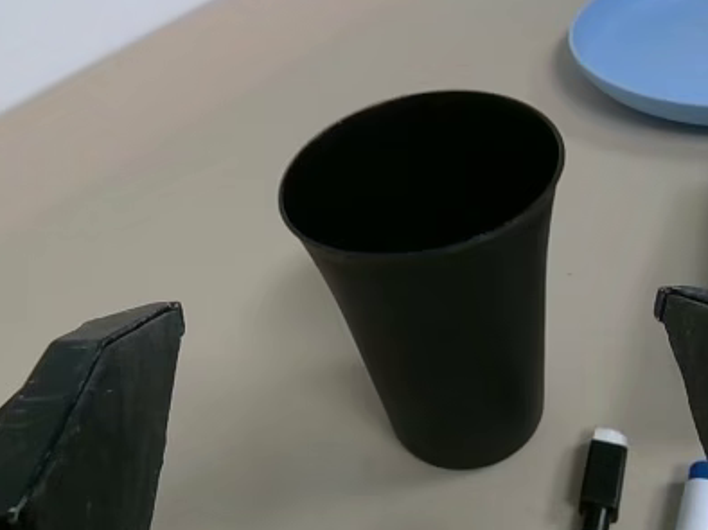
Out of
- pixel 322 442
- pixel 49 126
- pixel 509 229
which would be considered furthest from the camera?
pixel 49 126

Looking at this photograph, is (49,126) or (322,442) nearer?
(322,442)

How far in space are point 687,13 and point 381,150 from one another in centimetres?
31.5

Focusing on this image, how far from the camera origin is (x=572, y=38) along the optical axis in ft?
1.38

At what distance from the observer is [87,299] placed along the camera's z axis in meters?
0.37

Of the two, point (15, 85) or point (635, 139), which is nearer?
point (635, 139)

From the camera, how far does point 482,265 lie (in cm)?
18.2

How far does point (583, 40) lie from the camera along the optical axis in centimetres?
43.2

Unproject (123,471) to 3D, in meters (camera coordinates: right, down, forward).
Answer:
(-0.025, 0.023, 0.078)

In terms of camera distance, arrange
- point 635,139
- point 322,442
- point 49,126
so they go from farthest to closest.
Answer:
point 49,126 > point 635,139 > point 322,442

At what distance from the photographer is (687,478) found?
240mm

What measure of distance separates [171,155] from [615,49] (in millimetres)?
286

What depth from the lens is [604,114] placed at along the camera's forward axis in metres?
0.39

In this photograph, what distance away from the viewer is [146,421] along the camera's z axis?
8.7cm

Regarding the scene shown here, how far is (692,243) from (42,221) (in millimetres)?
365

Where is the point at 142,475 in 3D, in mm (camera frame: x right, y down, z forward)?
(-25, 25, 84)

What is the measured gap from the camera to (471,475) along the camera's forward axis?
0.26 meters

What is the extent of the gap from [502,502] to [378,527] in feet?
0.14

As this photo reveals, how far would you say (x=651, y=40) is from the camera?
1.407ft

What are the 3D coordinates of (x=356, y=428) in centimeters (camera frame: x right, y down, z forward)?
(0.1, 6.3, 27.9)

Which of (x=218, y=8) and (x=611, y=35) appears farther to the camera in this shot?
(x=218, y=8)

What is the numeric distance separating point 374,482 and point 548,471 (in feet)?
0.20

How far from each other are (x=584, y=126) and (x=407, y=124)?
0.19 metres
